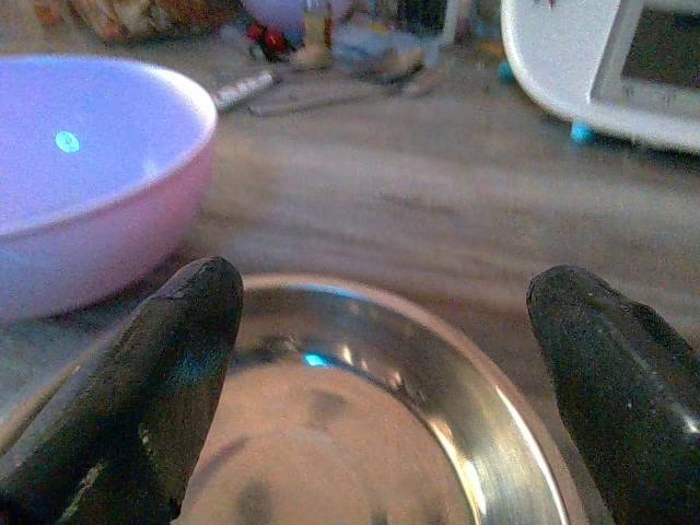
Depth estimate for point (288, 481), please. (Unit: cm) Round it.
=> about 12 cm
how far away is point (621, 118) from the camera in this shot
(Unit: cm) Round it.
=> about 28 cm
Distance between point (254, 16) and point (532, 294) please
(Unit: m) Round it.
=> about 0.42 m
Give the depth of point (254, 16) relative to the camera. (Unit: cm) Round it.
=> about 42 cm
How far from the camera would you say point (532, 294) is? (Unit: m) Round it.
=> about 0.10 m
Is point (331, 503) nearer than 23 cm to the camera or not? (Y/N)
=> Y
